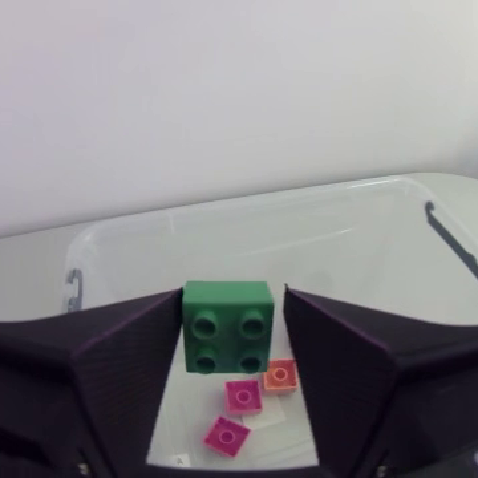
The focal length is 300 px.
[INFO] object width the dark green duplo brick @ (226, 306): 3 cm
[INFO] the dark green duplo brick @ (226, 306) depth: 10 cm
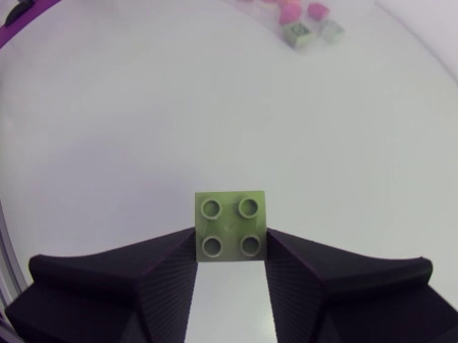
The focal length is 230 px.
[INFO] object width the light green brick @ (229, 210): 3 cm
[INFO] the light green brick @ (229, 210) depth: 10 cm
